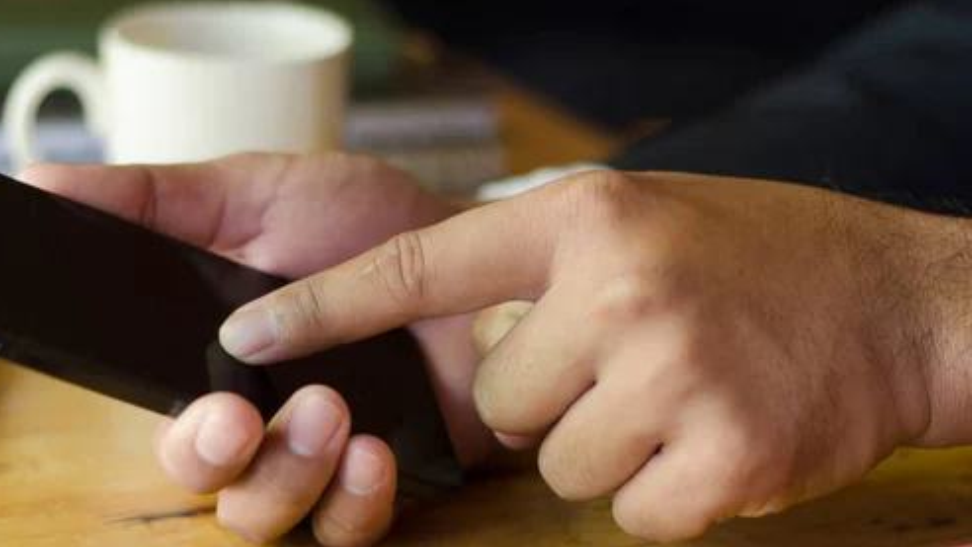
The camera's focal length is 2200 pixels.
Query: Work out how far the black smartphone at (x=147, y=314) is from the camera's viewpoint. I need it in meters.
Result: I'd say 0.518 m.
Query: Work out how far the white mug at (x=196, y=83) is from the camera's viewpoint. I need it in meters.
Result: I'd say 0.698 m.
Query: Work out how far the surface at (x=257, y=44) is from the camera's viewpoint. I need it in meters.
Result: I'd say 0.770 m.
